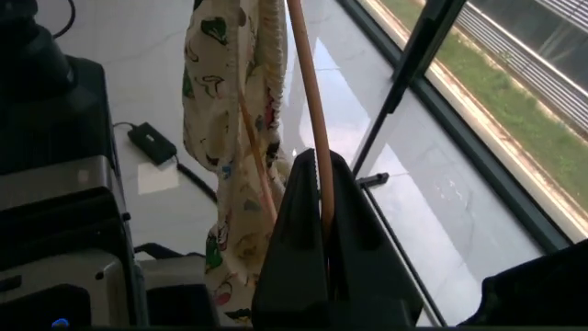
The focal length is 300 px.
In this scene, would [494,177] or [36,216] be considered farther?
[494,177]

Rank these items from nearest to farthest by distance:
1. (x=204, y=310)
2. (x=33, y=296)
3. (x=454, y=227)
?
(x=33, y=296)
(x=204, y=310)
(x=454, y=227)

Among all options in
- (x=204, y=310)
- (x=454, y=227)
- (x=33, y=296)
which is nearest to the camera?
(x=33, y=296)

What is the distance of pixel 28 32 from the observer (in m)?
0.345

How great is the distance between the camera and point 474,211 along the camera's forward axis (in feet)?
3.065

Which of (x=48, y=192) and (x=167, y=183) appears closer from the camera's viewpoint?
(x=48, y=192)

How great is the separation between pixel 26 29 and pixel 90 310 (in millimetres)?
324

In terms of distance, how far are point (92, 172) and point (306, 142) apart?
2.705ft

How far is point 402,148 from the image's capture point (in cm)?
108.7

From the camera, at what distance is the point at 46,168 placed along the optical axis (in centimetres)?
33.7

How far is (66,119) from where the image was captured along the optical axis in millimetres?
374

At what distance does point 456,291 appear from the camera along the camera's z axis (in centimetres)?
78.8

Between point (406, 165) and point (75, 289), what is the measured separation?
3.228 feet

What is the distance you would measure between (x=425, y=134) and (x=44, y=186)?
113.3 cm

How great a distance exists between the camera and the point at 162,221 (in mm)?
904

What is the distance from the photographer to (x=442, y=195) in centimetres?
97.1

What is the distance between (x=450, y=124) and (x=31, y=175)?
1199 mm

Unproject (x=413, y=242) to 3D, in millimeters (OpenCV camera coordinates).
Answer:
(360, 227, 873)

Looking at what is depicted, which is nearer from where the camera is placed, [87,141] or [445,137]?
[87,141]

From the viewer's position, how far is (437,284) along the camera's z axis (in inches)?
31.39

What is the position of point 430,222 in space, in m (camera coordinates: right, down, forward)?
(0.427, 0.178, 0.911)

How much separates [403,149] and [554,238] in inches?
19.69

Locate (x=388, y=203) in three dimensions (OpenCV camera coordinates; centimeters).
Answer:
(30.9, 12.3, 95.3)
